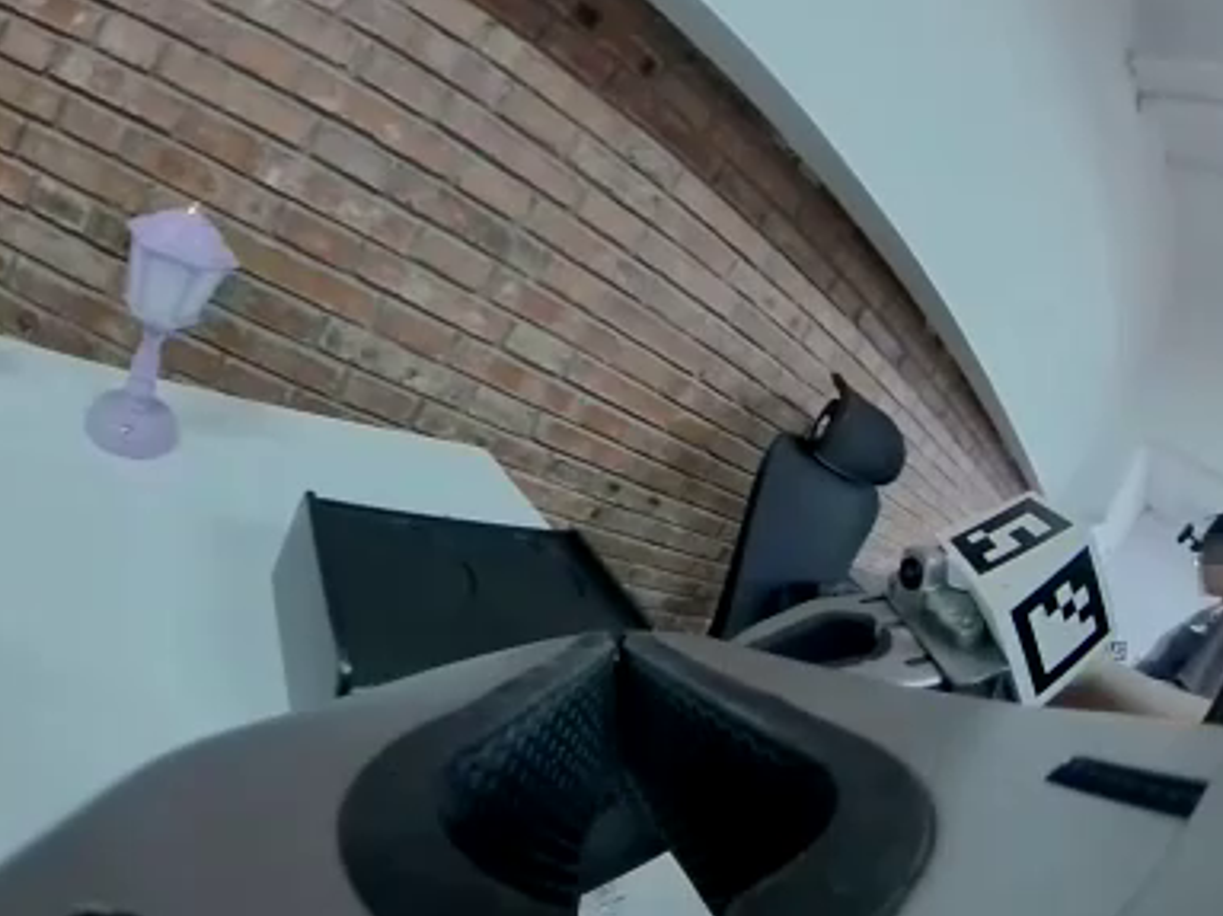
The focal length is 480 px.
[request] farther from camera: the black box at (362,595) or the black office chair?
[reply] the black office chair
